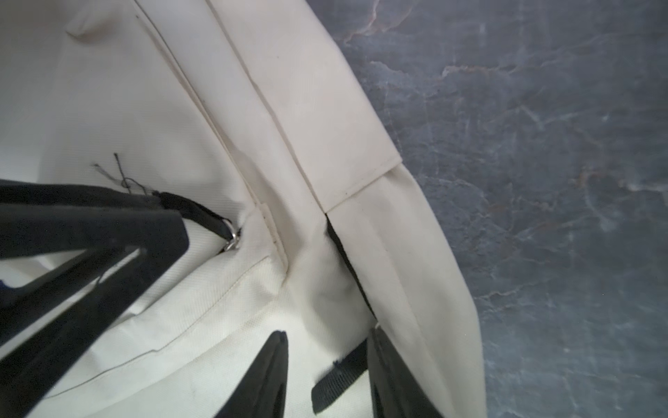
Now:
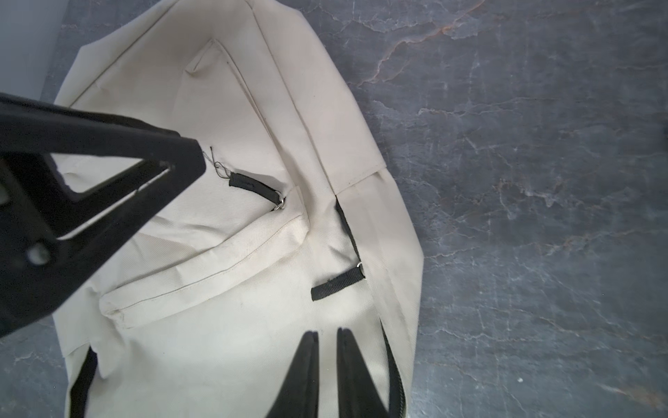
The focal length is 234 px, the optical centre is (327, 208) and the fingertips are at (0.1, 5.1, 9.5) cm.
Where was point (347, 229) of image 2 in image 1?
[349, 268]
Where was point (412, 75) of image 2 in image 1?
[428, 16]
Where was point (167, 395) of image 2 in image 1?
out of view
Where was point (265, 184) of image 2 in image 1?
[208, 209]
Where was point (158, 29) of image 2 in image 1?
out of view
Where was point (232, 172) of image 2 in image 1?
[155, 192]
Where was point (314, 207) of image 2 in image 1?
[292, 234]
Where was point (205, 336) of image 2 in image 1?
out of view
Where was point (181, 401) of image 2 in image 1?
out of view
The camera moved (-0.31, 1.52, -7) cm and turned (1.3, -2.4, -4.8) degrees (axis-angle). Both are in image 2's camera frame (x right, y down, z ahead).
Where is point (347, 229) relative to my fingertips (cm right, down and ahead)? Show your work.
Same point in image 1: (349, 268)
Lens distortion: small
Corrected for the turn = (349, 268) rotated by (-1.3, 2.4, 4.8) degrees = (354, 276)
Disparity in y = 276 − 229 = 47 px
Pixels from centre = 276 − 208 = 68 px
Depth = (focal length × move down − pixels from centre × move ahead) ÷ disparity = (234 × 1.52 − 68 × (-7)) ÷ 47 = (355.68 − (-476)) ÷ 47 = 831.68 ÷ 47 = 17.7 cm
Right of the camera = (x − centre x) × depth ÷ focal length = (347 − 327) × 17.7 ÷ 234 = 1.5 cm
Down from the camera = (y − centre y) × depth ÷ focal length = (229 − 208) × 17.7 ÷ 234 = 1.6 cm
From the fingertips = (right, down, depth) − fingertips = (1.5, 1.6, 17.7) − (0.1, 5.1, 9.5) = (1.4, -3.5, 8.2) cm
Would the fingertips close on that exact spot? no
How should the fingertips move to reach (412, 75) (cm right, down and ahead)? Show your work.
Same point in image 1: (428, 16)
Lens distortion: small
Corrected for the turn = (428, 16) rotated by (-1.3, 2.4, 4.8) degrees = (454, 30)
Disparity in y = 30 − 75 = -45 px
Pixels from centre = 30 − 208 = -178 px
Depth = (focal length × move down − pixels from centre × move ahead) ÷ disparity = (234 × 1.52 − (-178) × (-7)) ÷ (-45) = (355.68 − 1246) ÷ (-45) = -890.32 ÷ (-45) = 19.8 cm
Right of the camera ≈ 7.3 cm
Down from the camera ≈ -10.5 cm
From the fingertips = (right, down, depth) − fingertips = (7.3, -10.5, 19.8) − (0.1, 5.1, 9.5) = (7.2, -15.6, 10.3) cm
Would the fingertips close on that exact spot? no
